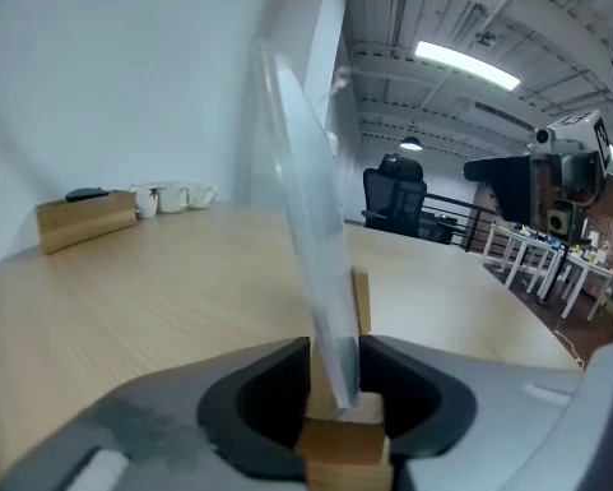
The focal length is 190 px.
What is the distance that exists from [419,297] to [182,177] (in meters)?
0.799

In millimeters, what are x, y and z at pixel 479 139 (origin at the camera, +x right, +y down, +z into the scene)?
(3825, -2381, 2957)

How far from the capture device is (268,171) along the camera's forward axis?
3.289 feet

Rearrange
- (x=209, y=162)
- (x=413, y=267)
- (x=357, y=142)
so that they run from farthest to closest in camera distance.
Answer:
(x=357, y=142)
(x=209, y=162)
(x=413, y=267)

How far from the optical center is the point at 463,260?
0.441 meters

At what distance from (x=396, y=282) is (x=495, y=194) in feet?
0.660

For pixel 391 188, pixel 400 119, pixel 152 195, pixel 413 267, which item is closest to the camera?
pixel 413 267

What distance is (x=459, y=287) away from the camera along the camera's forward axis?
0.967ft

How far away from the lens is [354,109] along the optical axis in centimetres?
346.7

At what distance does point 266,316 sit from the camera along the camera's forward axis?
0.686 feet

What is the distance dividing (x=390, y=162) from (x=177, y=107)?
123.9 cm

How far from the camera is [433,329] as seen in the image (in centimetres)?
19.7

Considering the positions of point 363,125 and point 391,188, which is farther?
point 363,125

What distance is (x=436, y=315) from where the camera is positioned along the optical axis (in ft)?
0.725

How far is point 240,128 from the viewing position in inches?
32.82

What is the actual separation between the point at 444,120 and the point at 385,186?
3.844 metres

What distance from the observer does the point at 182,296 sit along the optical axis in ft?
0.717

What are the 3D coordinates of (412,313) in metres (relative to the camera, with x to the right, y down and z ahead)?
(0.140, 0.092, 0.228)

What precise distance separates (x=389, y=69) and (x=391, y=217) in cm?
270.5

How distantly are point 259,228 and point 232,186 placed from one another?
547 millimetres

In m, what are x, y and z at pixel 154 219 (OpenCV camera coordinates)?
(-0.419, -0.066, 0.464)

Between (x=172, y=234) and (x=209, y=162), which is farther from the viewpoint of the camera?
(x=209, y=162)
